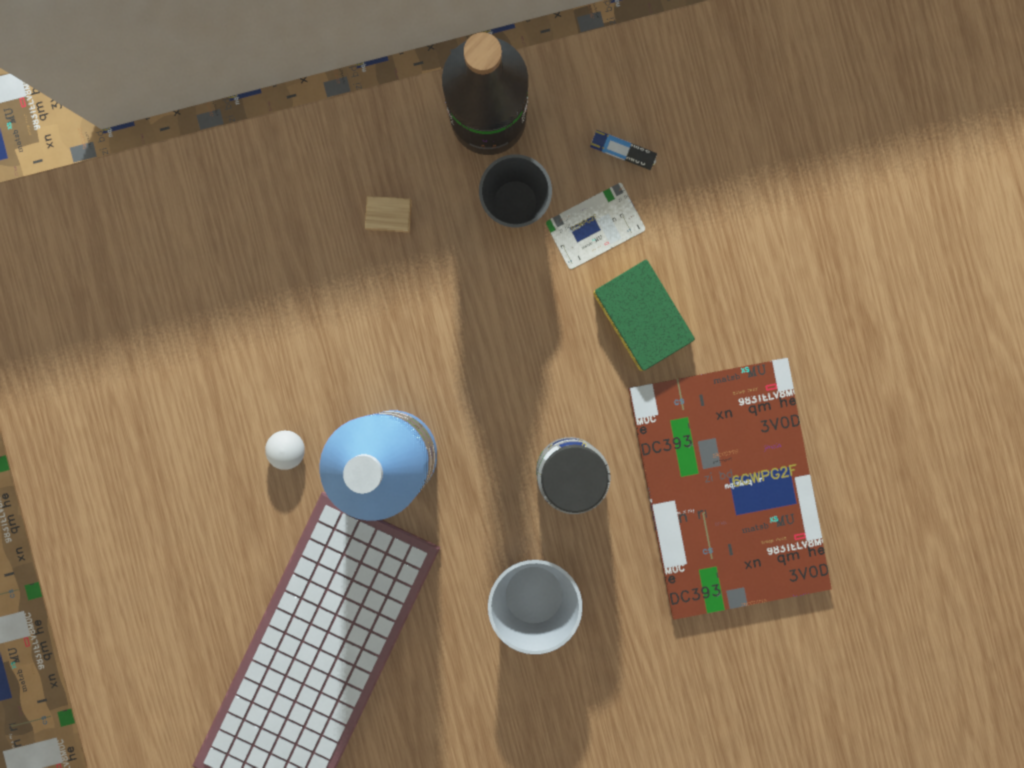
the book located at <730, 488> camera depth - 148 centimetres
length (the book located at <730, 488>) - 23 centimetres
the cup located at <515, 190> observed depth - 149 centimetres
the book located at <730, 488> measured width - 16 centimetres
